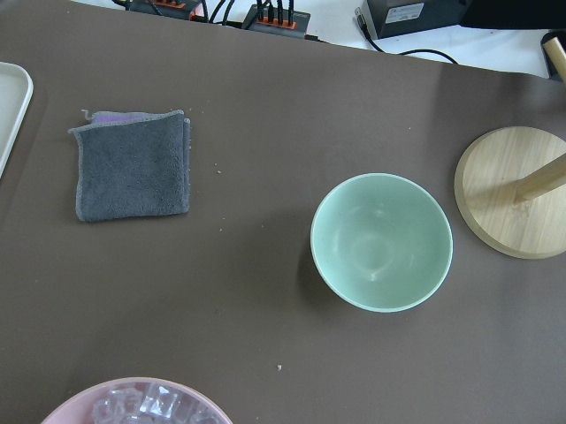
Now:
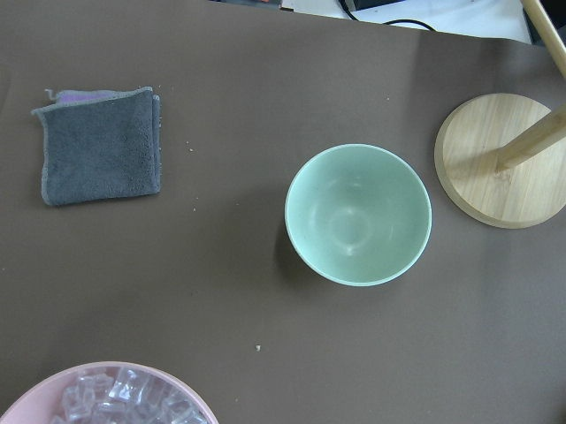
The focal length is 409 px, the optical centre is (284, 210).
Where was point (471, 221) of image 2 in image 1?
[490, 250]
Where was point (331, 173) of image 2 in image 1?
[355, 200]
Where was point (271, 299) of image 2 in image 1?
[292, 320]
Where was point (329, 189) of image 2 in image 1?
[352, 215]
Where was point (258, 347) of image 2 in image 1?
[279, 367]
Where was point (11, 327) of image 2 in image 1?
[41, 338]
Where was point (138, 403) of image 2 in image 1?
[167, 418]
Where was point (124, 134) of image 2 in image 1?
[156, 155]
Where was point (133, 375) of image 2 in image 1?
[164, 392]
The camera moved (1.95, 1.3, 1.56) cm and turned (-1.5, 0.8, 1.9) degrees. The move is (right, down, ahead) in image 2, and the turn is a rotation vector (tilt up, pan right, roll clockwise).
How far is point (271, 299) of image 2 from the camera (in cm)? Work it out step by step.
In image 1: (292, 320)
Lens distortion: small
Without the rotation = (292, 320) rotated by (1.5, -0.8, -1.9) degrees = (290, 308)
Shift in x = 290 - 271 = 19 px
Pixels from centre = 290 - 284 = 6 px
Depth = (focal length * move right - pixels from centre * move ahead) / shift = (409 * 1.95 - 6 * 1.56) / 19 = (797.55 - 9.36) / 19 = 788.19 / 19 = 41.5 cm
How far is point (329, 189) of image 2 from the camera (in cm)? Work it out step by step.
In image 1: (352, 215)
Lens distortion: small
Without the rotation = (352, 215) rotated by (1.5, -0.8, -1.9) degrees = (346, 202)
Shift in x = 346 - 329 = 17 px
Pixels from centre = 346 - 284 = 62 px
Depth = (focal length * move right - pixels from centre * move ahead) / shift = (409 * 1.95 - 62 * 1.56) / 17 = (797.55 - 96.72) / 17 = 700.83 / 17 = 41.2 cm
